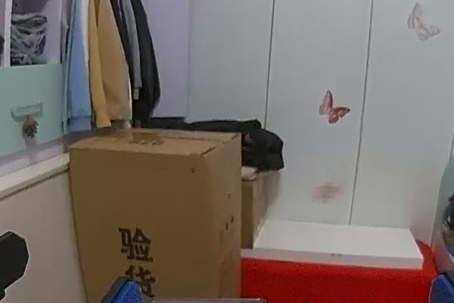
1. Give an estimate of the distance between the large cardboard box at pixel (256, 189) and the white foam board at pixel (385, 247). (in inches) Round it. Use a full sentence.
The distance from the large cardboard box at pixel (256, 189) to the white foam board at pixel (385, 247) is 22 inches.
